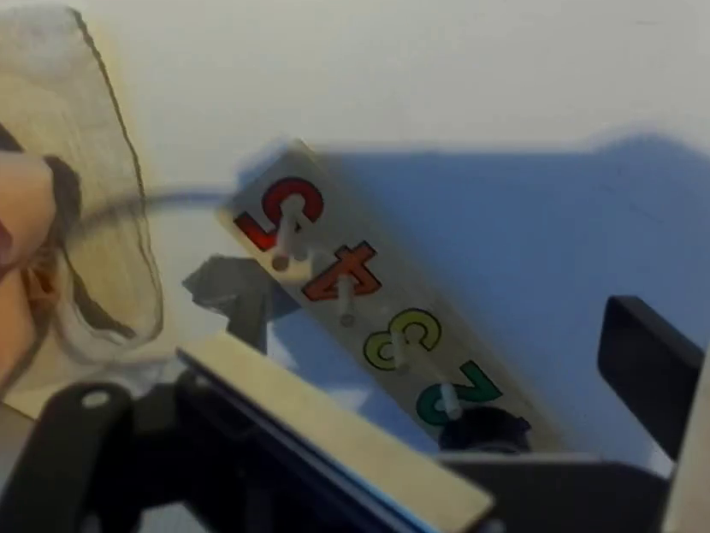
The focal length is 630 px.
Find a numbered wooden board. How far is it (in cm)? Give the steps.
Position in the image: (343, 251)
Edge pixels: (356, 361), (433, 288)
Size in the image = √((433 - 356)² + (361 - 288)²) = 106 px
True size ≈ 5.4 cm
Depth = focal length · true size / size in the image = 630 · 5.4 / 106 = 32.1 cm
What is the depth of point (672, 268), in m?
0.304
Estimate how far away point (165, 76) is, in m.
0.281
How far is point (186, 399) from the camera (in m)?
0.106
